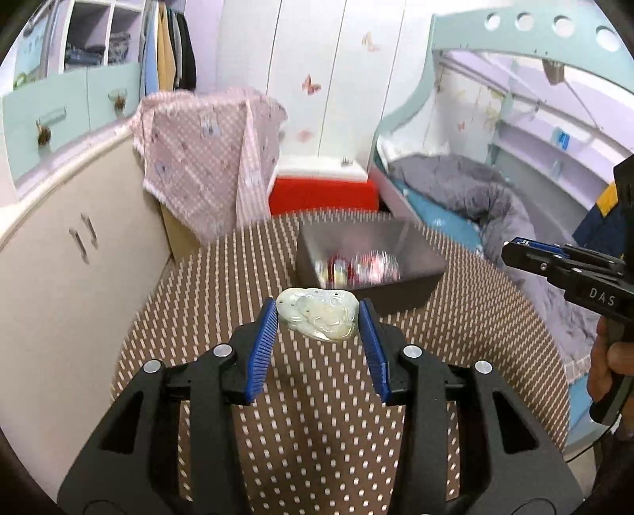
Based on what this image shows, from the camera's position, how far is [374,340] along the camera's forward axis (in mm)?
87

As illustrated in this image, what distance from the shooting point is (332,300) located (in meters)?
0.119

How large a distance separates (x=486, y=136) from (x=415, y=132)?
743mm

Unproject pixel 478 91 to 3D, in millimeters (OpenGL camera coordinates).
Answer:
(1269, 1214, -1341)

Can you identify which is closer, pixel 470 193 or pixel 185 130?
pixel 185 130

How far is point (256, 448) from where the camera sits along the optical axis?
0.133 metres

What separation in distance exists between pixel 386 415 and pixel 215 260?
25.7cm

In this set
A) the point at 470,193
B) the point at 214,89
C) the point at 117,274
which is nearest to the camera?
the point at 117,274

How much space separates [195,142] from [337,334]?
924 millimetres

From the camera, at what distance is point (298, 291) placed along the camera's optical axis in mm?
124

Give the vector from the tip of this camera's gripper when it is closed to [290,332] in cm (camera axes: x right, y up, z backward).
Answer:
(-2.7, -5.1, -9.7)

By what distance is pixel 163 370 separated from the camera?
2.46 inches

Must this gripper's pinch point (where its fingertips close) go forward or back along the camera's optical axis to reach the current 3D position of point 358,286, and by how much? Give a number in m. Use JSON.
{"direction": "forward", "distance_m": 0.065}

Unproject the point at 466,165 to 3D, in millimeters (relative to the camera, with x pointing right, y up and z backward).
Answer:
(978, 523, -1338)

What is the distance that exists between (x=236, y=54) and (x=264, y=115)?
1.919ft

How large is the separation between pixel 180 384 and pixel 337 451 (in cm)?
15.1

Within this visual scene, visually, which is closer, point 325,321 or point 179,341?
point 325,321

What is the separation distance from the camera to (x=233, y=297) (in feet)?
0.820

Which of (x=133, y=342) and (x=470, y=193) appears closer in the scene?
(x=133, y=342)

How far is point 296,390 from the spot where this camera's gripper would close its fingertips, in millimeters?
104

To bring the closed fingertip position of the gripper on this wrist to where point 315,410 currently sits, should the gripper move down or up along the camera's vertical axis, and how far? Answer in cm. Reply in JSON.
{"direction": "down", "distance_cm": 10.1}

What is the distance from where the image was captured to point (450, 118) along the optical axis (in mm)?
1500

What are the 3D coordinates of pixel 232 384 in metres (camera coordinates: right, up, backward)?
(-0.027, -0.044, -0.064)

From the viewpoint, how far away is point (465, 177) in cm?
120.8

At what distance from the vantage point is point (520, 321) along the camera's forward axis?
257mm

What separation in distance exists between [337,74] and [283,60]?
34.6 centimetres

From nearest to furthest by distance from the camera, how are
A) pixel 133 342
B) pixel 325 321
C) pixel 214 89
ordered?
pixel 325 321, pixel 133 342, pixel 214 89
